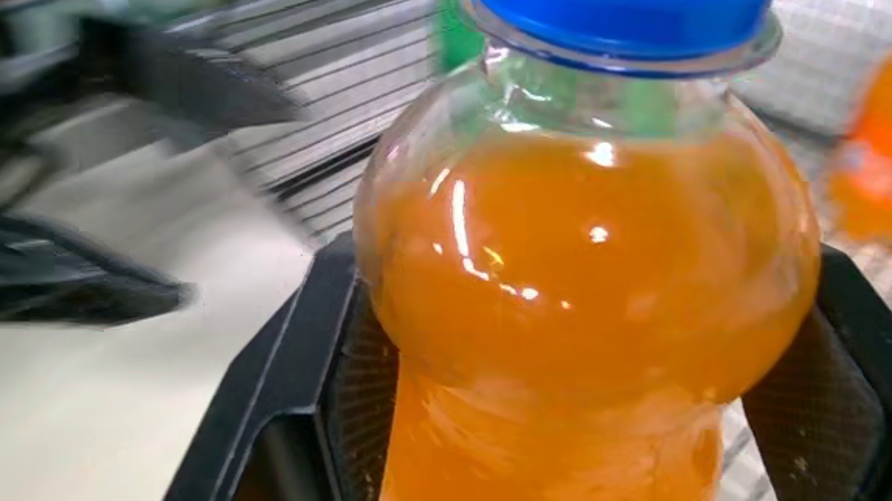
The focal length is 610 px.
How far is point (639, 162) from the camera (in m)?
0.063
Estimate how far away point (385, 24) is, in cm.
49.8
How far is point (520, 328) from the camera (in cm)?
6.1
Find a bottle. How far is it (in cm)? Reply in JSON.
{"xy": [585, 270], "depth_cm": 6.1}
